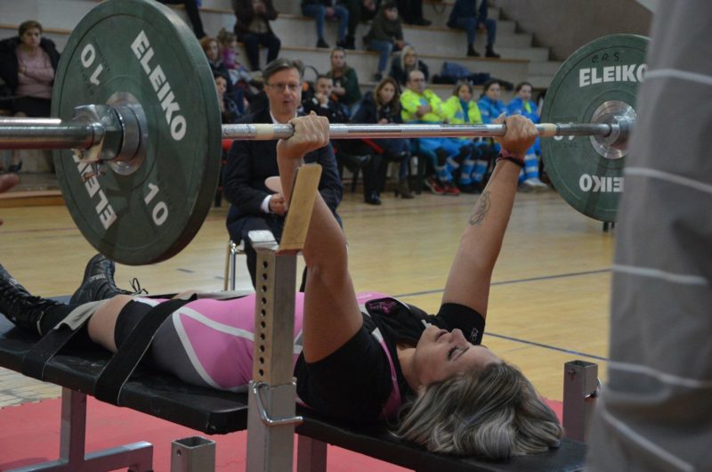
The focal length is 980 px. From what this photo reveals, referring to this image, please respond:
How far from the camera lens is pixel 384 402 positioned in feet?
6.88

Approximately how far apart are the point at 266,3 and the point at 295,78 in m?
7.02

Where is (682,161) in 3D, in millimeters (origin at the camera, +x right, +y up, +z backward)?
(190, 43, -570)

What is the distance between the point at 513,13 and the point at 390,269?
9.86 m

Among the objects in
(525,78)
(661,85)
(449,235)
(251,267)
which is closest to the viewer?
(661,85)

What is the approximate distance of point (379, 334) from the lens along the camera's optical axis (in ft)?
7.27

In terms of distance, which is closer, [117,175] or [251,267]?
[117,175]

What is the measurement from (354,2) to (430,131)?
380 inches

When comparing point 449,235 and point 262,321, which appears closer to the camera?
point 262,321

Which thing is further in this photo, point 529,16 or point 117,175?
point 529,16

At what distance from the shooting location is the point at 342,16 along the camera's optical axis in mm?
11844

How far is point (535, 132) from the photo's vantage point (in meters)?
2.63

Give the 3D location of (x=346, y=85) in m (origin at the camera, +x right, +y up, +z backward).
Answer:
(-0.10, 1.58, -10.26)

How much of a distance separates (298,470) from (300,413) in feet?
1.34

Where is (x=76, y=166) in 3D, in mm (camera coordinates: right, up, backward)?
(-590, 147, -2059)

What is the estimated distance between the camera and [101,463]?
2.70 meters

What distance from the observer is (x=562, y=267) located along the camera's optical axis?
630 centimetres

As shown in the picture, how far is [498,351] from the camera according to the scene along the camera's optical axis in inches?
156

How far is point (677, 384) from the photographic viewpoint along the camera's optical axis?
1.90ft

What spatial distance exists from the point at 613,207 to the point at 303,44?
29.5 ft

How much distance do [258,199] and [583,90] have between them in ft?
5.04

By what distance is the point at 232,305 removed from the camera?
237 centimetres

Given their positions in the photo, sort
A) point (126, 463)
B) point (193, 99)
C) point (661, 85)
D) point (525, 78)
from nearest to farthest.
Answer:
point (661, 85) → point (193, 99) → point (126, 463) → point (525, 78)
